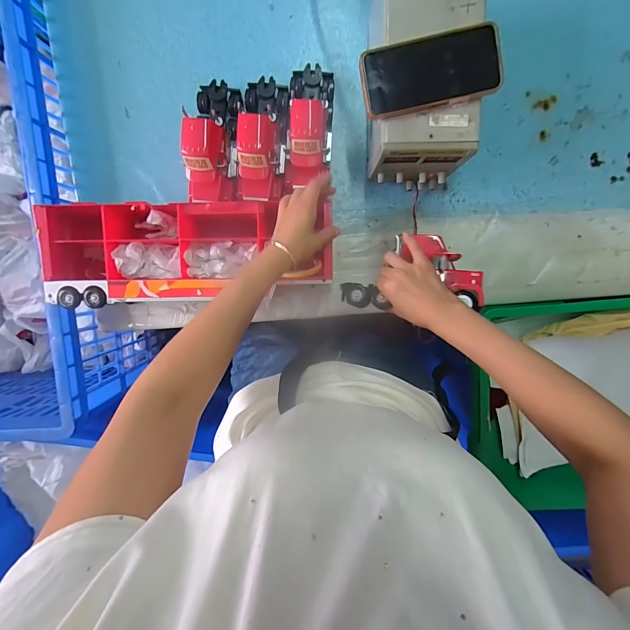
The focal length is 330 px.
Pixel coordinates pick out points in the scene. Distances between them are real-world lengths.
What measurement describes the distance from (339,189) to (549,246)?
38.5cm

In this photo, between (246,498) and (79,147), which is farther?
(79,147)

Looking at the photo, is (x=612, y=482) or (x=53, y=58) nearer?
(x=612, y=482)

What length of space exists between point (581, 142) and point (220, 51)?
637 mm

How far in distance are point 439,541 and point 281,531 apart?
8.6cm

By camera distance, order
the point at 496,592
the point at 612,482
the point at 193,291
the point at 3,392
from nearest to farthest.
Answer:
the point at 496,592
the point at 612,482
the point at 193,291
the point at 3,392

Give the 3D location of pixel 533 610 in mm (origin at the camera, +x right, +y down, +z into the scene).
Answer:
(103, 139, 155)

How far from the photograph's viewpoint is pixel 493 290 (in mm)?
581

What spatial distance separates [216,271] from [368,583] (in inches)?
18.22

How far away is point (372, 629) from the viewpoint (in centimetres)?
14.3

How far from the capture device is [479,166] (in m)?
0.570

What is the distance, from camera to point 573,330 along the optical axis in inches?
20.92

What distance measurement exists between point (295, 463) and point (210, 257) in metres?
0.400

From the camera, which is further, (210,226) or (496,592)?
(210,226)

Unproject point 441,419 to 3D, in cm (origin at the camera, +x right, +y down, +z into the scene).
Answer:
(15.2, 12.5, 39.3)

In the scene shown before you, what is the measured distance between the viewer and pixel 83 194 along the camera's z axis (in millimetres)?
594

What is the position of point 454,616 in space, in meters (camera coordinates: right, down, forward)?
(0.064, 0.138, 0.150)

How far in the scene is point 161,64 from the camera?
56.4cm

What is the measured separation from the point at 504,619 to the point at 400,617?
4.9 cm

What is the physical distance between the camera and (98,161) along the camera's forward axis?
0.583 meters

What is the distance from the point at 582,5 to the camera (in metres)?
0.538

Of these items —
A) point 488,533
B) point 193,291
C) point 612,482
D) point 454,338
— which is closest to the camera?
point 488,533

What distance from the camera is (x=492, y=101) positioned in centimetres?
56.1
